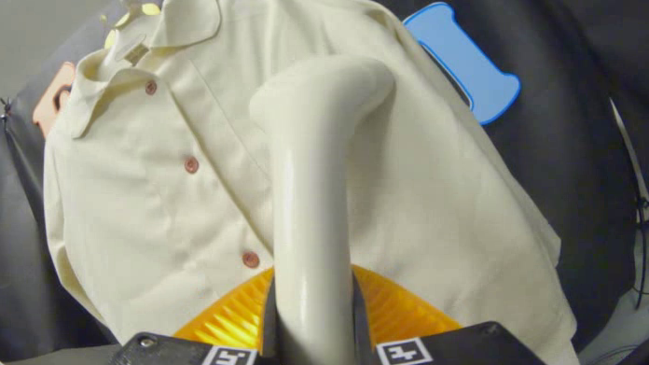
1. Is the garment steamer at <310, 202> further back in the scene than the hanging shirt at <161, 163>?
no
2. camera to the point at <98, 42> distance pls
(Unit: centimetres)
Looks like 61.4 centimetres.
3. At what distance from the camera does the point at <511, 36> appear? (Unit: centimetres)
52.1 centimetres or so.
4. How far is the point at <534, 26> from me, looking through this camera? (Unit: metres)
About 0.504 metres.
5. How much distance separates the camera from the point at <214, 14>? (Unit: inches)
Roughly 9.7 inches from the viewpoint.
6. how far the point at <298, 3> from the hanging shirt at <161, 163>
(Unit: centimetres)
~21.4 centimetres
